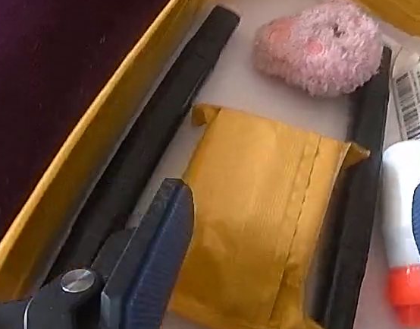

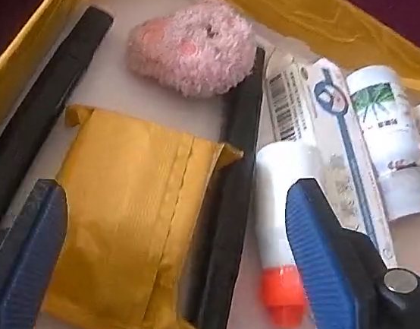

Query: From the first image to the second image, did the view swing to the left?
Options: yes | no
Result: no
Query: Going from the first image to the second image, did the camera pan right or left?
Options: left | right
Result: right
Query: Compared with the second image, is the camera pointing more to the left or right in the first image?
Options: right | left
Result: left
